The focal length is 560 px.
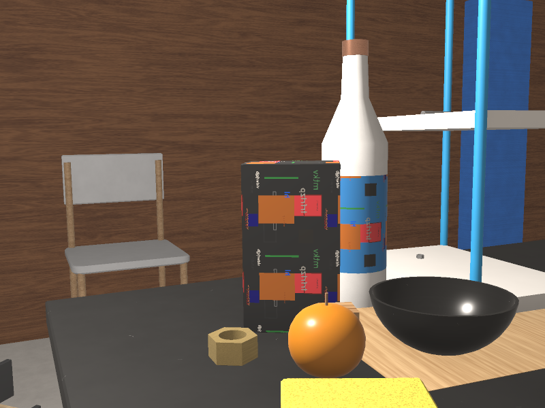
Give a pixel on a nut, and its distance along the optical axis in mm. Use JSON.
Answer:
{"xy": [232, 349], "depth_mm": 473}

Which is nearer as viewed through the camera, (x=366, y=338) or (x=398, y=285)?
(x=366, y=338)

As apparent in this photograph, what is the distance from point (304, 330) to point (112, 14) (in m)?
2.452

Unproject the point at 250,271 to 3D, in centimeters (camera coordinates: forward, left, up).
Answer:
(54.8, 2.2, -6.7)

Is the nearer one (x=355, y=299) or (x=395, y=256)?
(x=355, y=299)

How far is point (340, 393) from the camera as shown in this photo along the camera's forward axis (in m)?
0.361

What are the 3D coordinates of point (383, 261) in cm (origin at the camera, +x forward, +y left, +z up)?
(64.0, -12.7, -6.6)

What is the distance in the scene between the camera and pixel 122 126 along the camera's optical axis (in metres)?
2.623

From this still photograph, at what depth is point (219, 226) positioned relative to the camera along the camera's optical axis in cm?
287.4

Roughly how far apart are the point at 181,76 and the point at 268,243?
2311mm

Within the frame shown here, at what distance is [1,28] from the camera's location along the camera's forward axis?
237.3cm

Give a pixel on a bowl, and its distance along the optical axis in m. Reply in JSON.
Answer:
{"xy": [443, 301], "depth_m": 0.567}

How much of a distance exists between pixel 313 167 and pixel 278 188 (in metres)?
0.038

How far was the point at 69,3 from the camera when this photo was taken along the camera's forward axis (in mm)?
2473

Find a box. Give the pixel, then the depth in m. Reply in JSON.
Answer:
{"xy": [289, 239], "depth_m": 0.540}

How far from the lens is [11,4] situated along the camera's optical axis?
2381 mm

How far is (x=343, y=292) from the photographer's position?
2.075 ft

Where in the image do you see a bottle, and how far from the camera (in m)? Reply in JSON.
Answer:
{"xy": [359, 179], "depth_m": 0.613}

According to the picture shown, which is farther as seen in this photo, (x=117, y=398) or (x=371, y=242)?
(x=371, y=242)

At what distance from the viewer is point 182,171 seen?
2.763 metres

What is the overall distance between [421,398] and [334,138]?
335 millimetres
